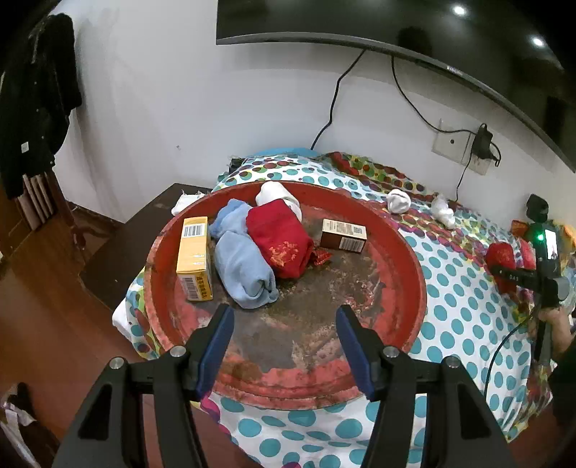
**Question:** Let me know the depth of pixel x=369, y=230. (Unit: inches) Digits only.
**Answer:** 12.8

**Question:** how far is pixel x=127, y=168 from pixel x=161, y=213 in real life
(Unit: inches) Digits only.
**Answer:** 18.9

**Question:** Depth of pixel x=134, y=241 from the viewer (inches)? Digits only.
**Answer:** 19.4

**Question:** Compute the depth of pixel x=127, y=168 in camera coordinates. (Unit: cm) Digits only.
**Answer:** 77.9

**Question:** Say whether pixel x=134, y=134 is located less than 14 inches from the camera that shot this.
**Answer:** No

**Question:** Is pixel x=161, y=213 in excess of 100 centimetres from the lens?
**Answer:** No

